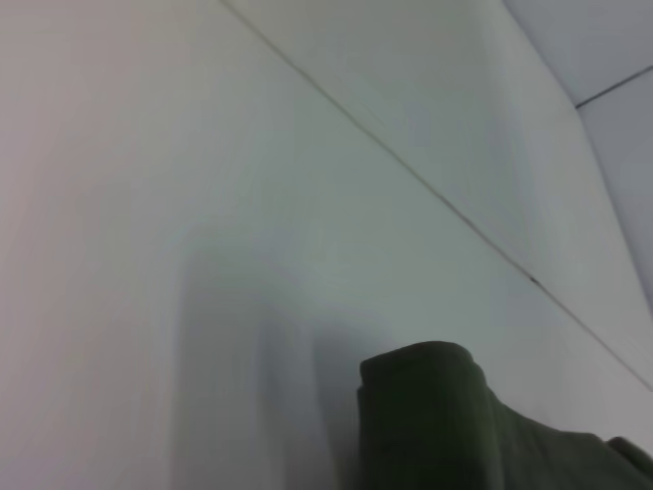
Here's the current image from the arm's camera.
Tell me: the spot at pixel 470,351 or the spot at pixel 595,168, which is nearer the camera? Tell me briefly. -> That would be the spot at pixel 470,351.
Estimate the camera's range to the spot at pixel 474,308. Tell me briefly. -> About 39.8 centimeters from the camera.
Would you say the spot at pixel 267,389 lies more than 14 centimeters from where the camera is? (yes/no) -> Yes
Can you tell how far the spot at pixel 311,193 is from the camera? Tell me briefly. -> Close to 29.8 centimeters.
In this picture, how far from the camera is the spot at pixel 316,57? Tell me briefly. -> Approximately 36.3 centimeters.
